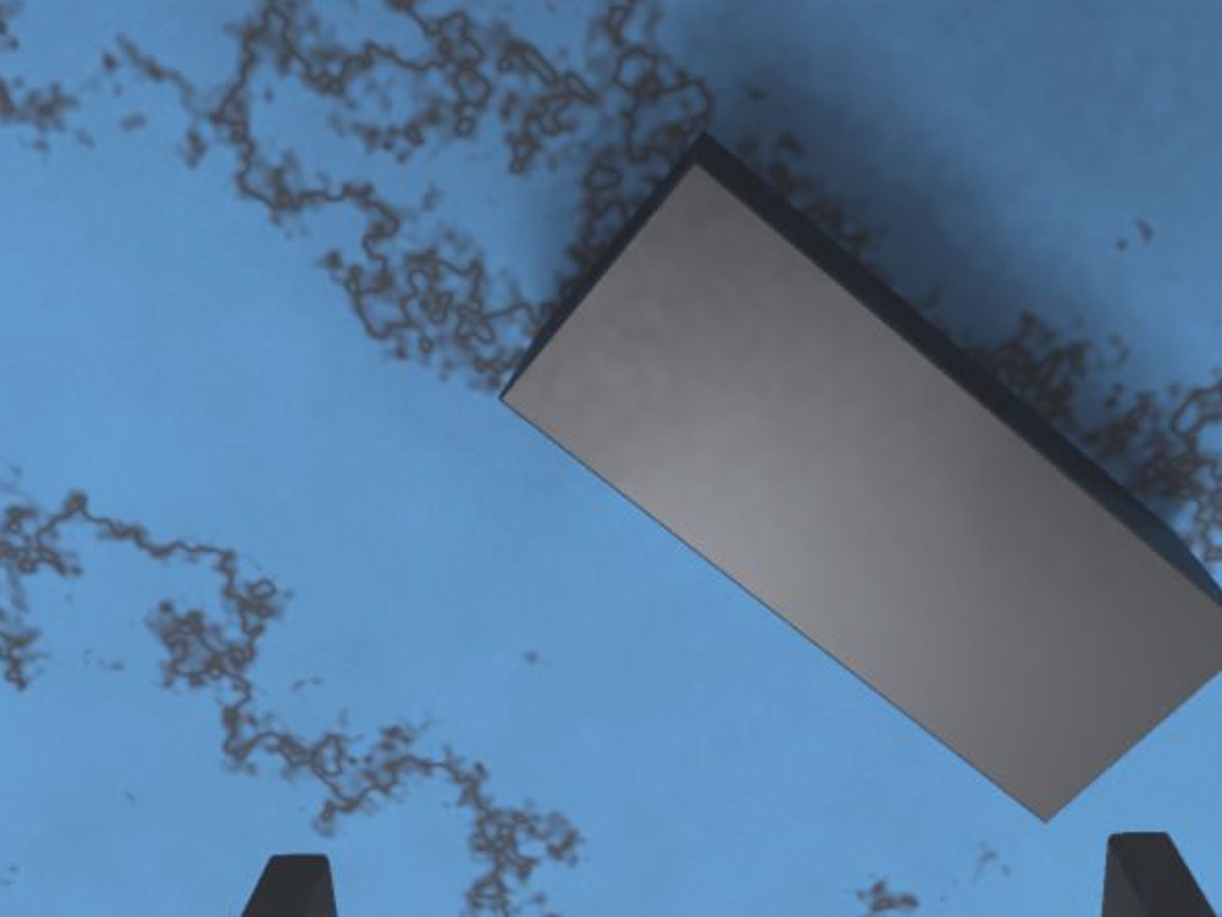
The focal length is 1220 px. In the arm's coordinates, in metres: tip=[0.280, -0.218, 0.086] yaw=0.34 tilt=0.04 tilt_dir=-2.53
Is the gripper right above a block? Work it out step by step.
Block: pixel (874, 484)
Going straight down, the gripper lands at: (727, 534)
Offset right in the picture ≈ 0.019 m
Offset up in the picture ≈ 0.022 m
Picture right, in the arm's axes = (cos(yaw), sin(yaw)) = (cos(0.34), sin(0.34)) = (0.943, 0.333)
Picture up, in the arm's axes = (-sin(yaw), cos(yaw)) = (-0.333, 0.943)
Move = offset right * picture right + offset up * picture up = 0.019 * (0.943, 0.333) + 0.022 * (-0.333, 0.943) = (0.011, 0.027) m
New position = tip + move = (0.280, -0.218) + (0.011, 0.027) = (0.291, -0.191) m
Distance to move = sqrt(0.011^2 + 0.027^2) = 0.029 m
Lined up (within 0.02 m)? 0.029 >= 0.02, so no
